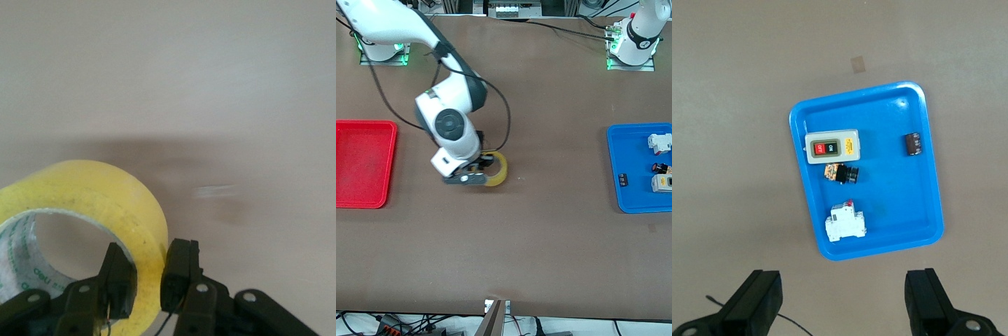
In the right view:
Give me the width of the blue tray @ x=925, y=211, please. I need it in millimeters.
263
